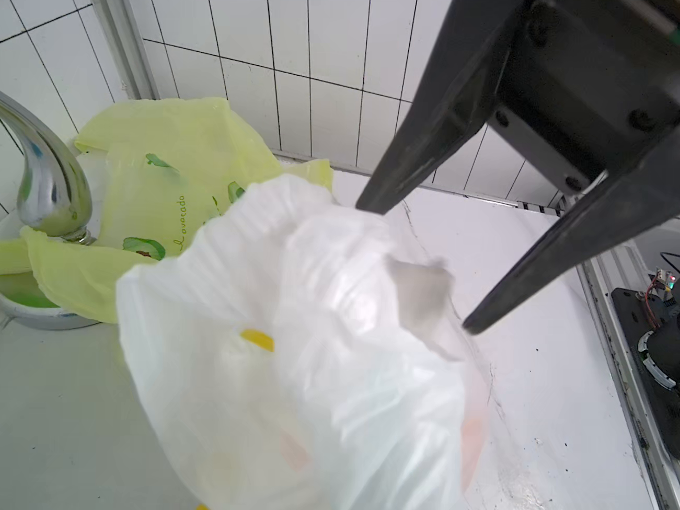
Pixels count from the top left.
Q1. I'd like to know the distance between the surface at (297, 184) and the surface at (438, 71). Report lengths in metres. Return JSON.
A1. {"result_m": 0.055}

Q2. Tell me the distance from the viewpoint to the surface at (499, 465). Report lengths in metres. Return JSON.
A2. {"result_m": 0.299}

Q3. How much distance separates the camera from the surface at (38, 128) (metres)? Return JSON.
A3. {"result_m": 0.313}

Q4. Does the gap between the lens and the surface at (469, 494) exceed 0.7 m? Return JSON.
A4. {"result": false}

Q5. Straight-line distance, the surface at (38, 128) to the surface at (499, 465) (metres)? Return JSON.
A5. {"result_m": 0.459}

